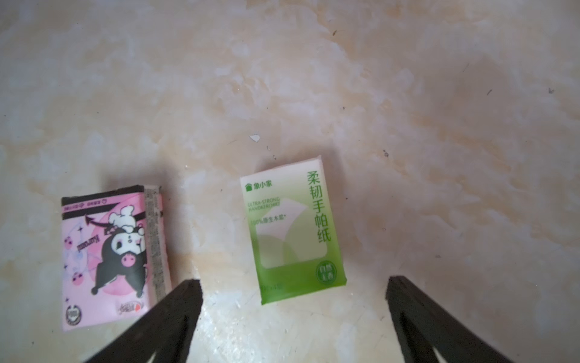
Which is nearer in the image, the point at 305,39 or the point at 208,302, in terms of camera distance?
the point at 208,302

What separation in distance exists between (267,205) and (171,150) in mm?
91

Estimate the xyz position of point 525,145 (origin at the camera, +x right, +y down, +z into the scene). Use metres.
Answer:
(0.184, -0.025, 0.159)

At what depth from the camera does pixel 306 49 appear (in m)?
0.168

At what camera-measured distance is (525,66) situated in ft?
0.551

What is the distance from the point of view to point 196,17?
171 mm

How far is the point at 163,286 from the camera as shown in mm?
133

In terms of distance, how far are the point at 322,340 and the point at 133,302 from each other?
12.1 cm

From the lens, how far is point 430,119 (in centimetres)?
16.1

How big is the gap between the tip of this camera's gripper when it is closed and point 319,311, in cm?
6.2

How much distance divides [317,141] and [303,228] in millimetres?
67

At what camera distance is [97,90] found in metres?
0.162

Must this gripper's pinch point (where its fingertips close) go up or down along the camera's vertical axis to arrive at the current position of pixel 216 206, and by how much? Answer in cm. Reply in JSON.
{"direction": "up", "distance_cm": 3.2}

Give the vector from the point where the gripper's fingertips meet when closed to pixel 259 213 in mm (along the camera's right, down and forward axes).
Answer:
(-20, -31, 29)

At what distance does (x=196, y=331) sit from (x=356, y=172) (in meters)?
0.154

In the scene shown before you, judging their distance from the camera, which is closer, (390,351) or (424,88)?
(390,351)

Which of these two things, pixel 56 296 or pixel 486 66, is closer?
pixel 56 296

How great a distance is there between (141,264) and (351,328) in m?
0.142

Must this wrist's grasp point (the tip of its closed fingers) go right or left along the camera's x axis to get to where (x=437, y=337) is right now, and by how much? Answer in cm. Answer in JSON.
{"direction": "right", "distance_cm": 5.0}

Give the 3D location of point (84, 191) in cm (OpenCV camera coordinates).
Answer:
(-15.5, 0.8, 15.2)

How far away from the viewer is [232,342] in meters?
0.138

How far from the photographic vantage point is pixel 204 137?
0.157m

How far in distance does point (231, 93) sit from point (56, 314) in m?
0.191

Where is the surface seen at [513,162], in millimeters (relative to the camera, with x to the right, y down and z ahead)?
(172, -12, 157)

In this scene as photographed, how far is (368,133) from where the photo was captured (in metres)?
0.159
